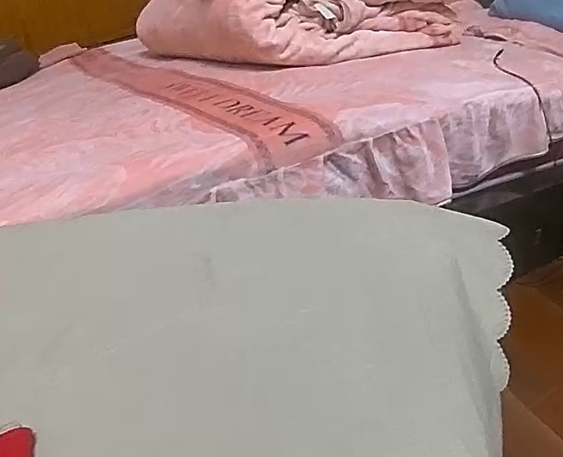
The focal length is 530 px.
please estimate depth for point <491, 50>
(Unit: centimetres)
~119.6 cm.
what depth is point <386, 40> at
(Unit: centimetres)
~112.1 cm.
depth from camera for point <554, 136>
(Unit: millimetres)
~1018 mm.
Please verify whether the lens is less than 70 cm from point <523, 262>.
Nope.
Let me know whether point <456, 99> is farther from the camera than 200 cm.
Nope.
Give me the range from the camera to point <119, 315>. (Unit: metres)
~0.282 m.
